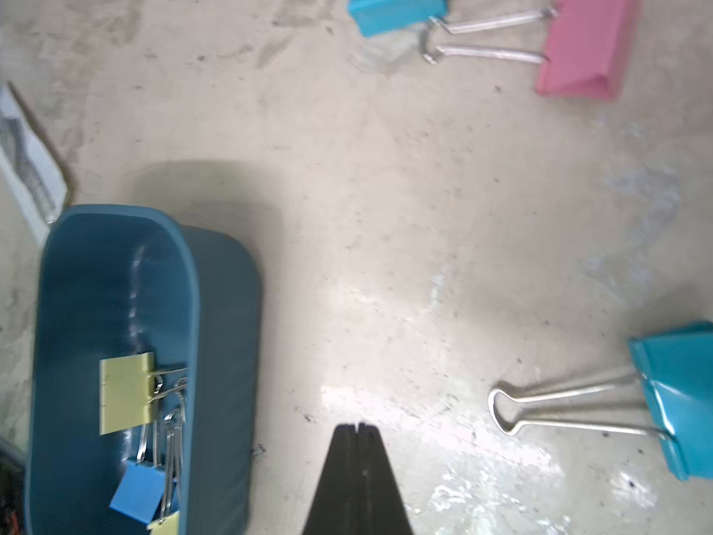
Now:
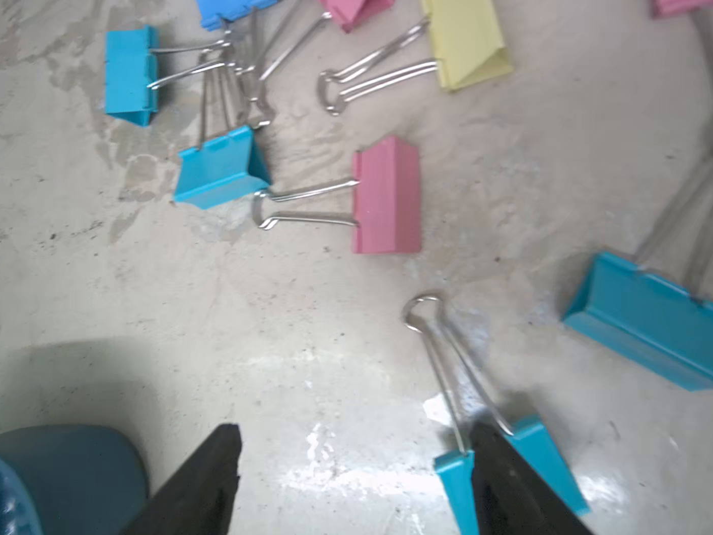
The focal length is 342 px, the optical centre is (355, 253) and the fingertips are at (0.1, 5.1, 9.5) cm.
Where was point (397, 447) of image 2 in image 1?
[534, 300]
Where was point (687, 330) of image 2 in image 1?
out of view
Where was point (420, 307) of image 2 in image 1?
[599, 159]
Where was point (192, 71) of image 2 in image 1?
out of view
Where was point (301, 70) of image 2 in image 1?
out of view
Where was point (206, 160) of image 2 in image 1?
out of view
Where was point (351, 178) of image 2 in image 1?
[549, 9]
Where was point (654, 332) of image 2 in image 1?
out of view
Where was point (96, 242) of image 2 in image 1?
[243, 66]
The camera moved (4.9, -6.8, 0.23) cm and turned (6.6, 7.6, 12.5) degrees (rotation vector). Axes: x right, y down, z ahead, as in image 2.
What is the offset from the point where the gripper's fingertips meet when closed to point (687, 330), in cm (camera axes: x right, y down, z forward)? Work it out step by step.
In image 1: out of view, so can't triangulate
Estimated depth ~ 12.8 cm
Right of the camera ~ 12.5 cm
Down from the camera ~ 2.7 cm
From the fingertips = (right, down, depth) - fingertips = (12.5, 2.7, 12.8) - (0.1, 5.1, 9.5) = (12.4, -2.4, 3.3) cm
Between the fingers? no
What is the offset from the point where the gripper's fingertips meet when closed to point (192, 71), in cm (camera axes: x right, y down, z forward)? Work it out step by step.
In image 1: out of view, so can't triangulate
Estimated depth ~ 22.5 cm
Right of the camera ~ -10.7 cm
Down from the camera ~ -11.1 cm
From the fingertips = (right, down, depth) - fingertips = (-10.7, -11.1, 22.5) - (0.1, 5.1, 9.5) = (-10.8, -16.2, 13.0) cm
Between the fingers? no
